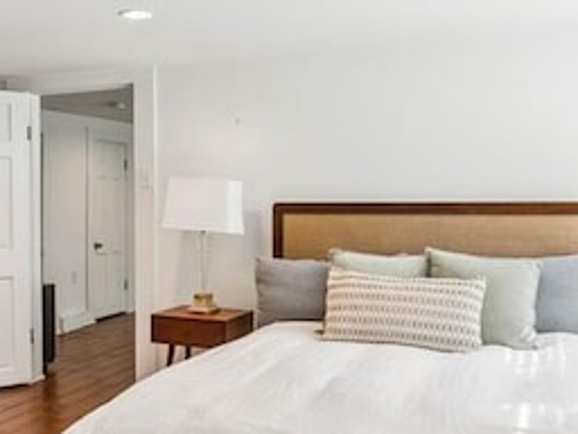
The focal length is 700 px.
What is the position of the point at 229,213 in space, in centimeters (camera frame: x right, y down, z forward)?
(-37, -2, 414)

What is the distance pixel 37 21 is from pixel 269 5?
46.8 inches

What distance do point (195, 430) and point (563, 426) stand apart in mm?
1060

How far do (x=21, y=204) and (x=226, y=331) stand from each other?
200 cm

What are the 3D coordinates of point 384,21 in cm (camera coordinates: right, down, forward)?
(47, -99, 359)

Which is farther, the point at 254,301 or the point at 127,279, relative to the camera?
the point at 127,279

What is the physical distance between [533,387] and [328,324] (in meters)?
1.05

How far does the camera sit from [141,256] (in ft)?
15.8

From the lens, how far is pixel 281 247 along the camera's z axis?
4.32 metres

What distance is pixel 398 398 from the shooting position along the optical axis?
92.5 inches

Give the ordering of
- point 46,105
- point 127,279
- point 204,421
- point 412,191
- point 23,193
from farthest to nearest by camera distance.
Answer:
point 127,279
point 46,105
point 23,193
point 412,191
point 204,421

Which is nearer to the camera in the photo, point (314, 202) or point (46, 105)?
point (314, 202)

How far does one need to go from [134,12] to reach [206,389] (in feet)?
6.16

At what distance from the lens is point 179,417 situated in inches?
84.2

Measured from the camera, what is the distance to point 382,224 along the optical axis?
13.4ft

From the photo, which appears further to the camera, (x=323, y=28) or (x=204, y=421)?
(x=323, y=28)

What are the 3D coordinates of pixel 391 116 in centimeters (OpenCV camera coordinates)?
(59, -59, 419)

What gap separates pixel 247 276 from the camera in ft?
14.9

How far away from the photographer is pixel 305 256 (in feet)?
13.9

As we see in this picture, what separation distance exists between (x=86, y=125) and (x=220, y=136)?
3455 mm

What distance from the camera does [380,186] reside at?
421 centimetres

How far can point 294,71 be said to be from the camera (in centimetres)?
440

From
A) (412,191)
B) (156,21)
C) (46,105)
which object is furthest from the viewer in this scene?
(46,105)
